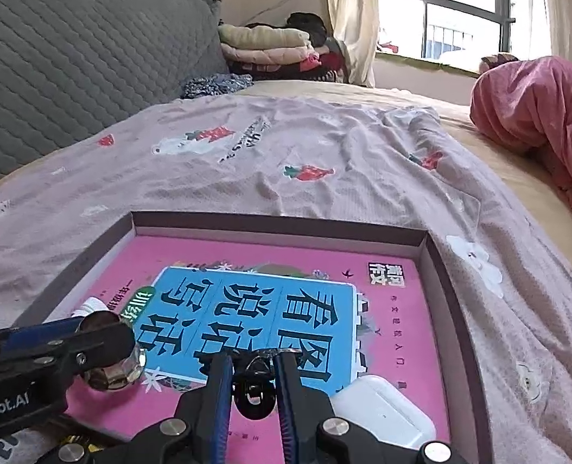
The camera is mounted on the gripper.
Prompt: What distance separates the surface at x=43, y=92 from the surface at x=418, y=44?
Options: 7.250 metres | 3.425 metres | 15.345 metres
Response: 3.425 metres

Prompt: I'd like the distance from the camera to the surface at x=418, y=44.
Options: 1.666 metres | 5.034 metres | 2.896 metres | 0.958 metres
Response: 2.896 metres

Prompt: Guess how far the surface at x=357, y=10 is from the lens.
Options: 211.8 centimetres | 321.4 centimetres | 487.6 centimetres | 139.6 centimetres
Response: 211.8 centimetres

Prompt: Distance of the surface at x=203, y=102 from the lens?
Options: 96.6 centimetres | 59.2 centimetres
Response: 96.6 centimetres

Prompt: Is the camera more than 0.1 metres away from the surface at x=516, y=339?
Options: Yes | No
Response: Yes

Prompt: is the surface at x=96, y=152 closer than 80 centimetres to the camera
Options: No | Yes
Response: Yes

